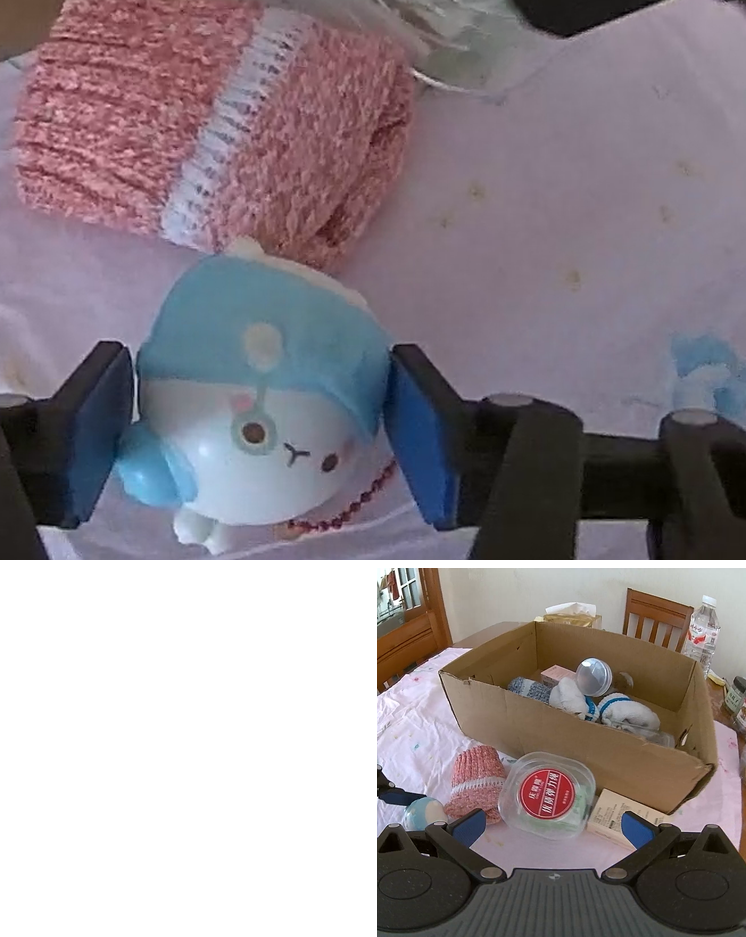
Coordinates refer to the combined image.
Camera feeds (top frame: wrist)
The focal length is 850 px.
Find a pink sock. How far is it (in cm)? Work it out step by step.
Position in the image: (206, 125)
Edges: (25, 76), (402, 167)
Apparent span = √((402 − 25)² + (167 − 76)²) = 388 px
True span ≈ 8.9 cm
Distance from the camera = focal length × true span ÷ apparent span = 850 × 8.9 ÷ 388 = 19.5 cm
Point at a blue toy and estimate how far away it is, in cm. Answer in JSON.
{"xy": [260, 396], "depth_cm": 12.7}
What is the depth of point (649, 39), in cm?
24.0
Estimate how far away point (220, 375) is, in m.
0.129
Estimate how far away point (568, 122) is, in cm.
22.0
